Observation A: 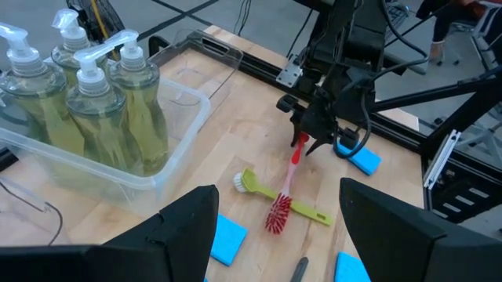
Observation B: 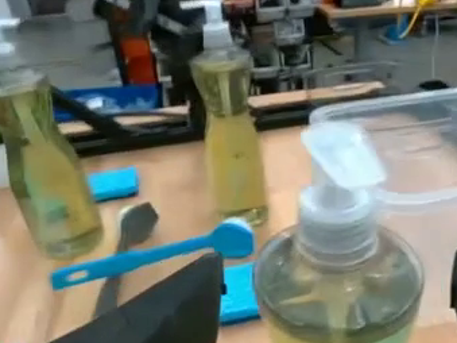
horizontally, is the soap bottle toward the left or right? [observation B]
Right.

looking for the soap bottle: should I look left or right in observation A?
Left.

